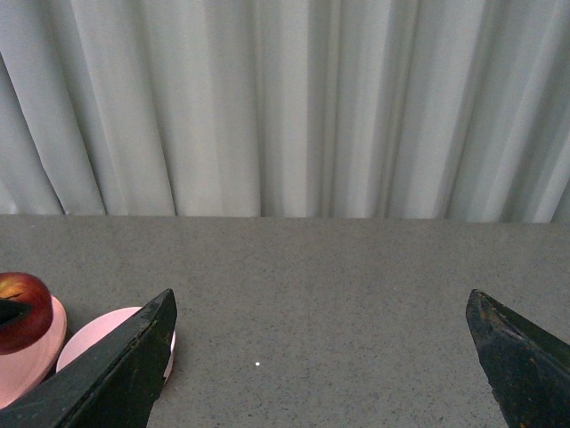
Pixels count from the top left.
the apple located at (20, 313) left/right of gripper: left
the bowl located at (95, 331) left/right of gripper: left
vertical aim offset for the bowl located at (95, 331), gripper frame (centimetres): down 25
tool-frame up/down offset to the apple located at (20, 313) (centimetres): down 15
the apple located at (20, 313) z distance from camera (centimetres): 30
